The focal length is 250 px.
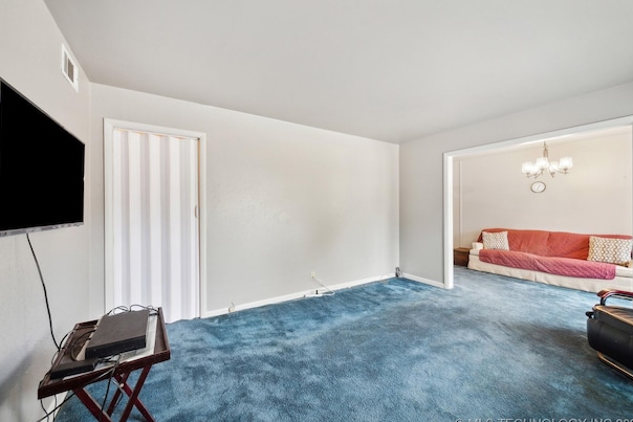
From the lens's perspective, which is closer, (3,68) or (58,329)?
(3,68)

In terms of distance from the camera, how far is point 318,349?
2269 mm

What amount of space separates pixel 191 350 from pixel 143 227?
136 centimetres

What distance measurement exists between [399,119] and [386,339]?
8.84 feet

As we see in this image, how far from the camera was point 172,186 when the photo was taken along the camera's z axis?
279cm

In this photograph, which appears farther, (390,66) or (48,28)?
(390,66)

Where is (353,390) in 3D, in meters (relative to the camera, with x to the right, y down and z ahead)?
(0.26, 1.25, 1.76)

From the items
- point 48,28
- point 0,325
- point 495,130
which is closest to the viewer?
point 0,325

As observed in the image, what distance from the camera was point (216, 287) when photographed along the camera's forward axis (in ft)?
9.54

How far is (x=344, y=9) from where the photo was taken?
1523 mm

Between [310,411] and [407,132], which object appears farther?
[407,132]

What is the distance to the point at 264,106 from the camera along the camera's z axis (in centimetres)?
290

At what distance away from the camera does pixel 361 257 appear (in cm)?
426

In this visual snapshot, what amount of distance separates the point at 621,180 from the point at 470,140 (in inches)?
127

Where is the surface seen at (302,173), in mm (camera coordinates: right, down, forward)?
(-205, -536, 3611)

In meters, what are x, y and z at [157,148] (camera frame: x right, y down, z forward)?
(-1.73, -0.68, 2.72)

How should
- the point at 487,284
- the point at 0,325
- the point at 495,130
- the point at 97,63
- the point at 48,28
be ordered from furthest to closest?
1. the point at 487,284
2. the point at 495,130
3. the point at 97,63
4. the point at 48,28
5. the point at 0,325

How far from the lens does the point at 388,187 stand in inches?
182

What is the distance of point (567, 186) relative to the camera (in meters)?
5.09

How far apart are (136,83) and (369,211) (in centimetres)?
350

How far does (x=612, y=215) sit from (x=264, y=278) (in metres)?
6.13

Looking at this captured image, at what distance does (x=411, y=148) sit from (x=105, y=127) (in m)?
4.28

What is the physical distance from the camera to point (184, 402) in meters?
1.62
